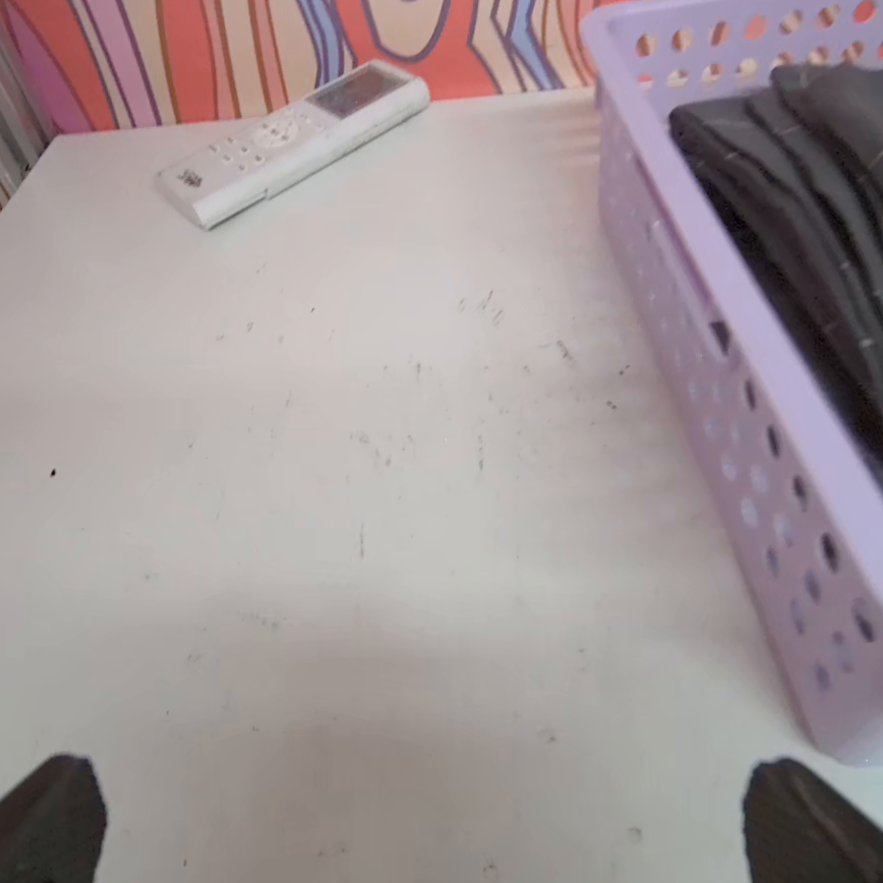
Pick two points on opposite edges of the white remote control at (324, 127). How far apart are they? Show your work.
Real size ≈ 15.7 cm
Edge pixels: (173, 206), (419, 78)
Apparent size = √((419 − 173)² + (206 − 78)²) = 277 px
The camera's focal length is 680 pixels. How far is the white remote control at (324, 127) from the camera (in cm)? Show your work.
Depth = focal length × real size ÷ apparent size = 680 × 15.7 ÷ 277 = 38.5 cm
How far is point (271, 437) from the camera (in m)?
0.264
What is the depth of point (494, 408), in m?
0.258
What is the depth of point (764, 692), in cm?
18.5
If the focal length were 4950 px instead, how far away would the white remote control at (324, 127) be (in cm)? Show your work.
Depth = focal length × real size ÷ apparent size = 4950 × 15.7 ÷ 277 = 280.6 cm
